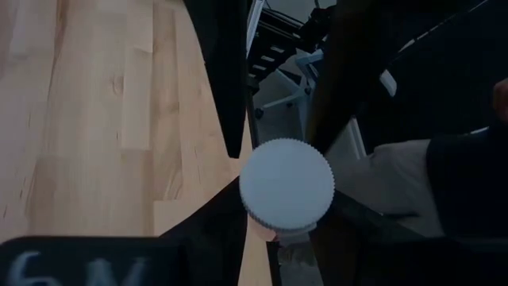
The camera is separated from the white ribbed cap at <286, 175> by 7 cm.
